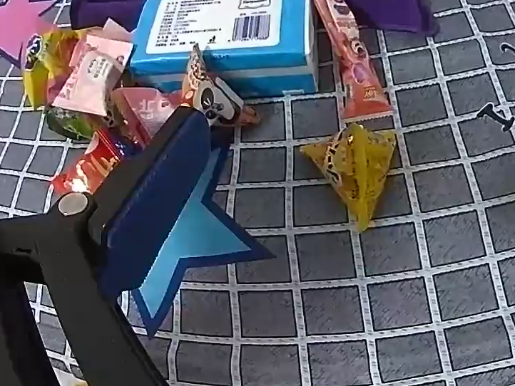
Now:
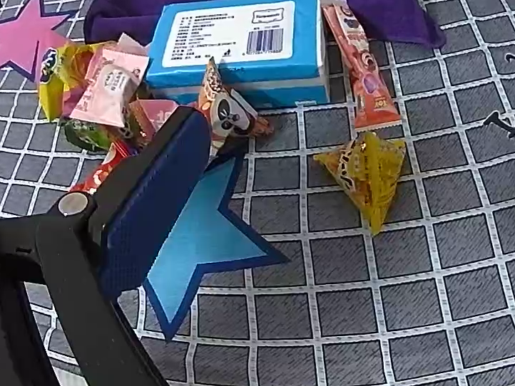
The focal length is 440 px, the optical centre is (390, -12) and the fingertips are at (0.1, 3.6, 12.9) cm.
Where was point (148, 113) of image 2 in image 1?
[130, 101]
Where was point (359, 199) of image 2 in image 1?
[346, 193]
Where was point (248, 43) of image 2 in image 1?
[234, 29]
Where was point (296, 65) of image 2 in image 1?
[283, 52]
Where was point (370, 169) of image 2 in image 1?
[358, 164]
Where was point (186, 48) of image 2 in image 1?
[171, 34]
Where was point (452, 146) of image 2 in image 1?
[444, 138]
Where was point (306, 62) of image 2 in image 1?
[293, 49]
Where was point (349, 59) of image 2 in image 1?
[339, 47]
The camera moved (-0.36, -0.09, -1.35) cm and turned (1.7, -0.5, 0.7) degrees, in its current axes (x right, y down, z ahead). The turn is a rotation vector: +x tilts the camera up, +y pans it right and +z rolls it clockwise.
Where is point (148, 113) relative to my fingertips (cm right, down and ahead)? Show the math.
Same point in image 1: (130, 101)
Lens distortion: too large to triangulate
Depth by eye ≈ 27.8 cm
Right of the camera ≈ -17.8 cm
Down from the camera ≈ 9.2 cm
Offset = (right, down, depth) - fingertips = (-17.8, 9.2, 27.8) - (0.1, 3.6, 12.9) = (-17.9, 5.6, 14.9) cm
Is that point where the fingertips would close? no
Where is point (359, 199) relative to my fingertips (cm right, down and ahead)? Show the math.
Same point in image 1: (346, 193)
Lens distortion: noticeable, but triangulation still works here
Corrected for the turn = (346, 193) rotated by (-1.7, 0.5, -0.7) degrees = (352, 209)
Disparity in y = 209 - 199 = 10 px
Pixels from centre = 209 - (-12) = 221 px
Depth = (focal length · move down - pixels from centre · move ahead) / disparity = (440 · (-0.09) - 221 · (-1.35)) / 10 = (-39.6 - (-298.35)) / 10 = 258.75 / 10 = 25.9 cm
Right of the camera ≈ -2.0 cm
Down from the camera ≈ 13.6 cm
Offset = (right, down, depth) - fingertips = (-2.0, 13.6, 25.9) - (0.1, 3.6, 12.9) = (-2.1, 10.0, 13.0) cm
Is that point where the fingertips would close? no
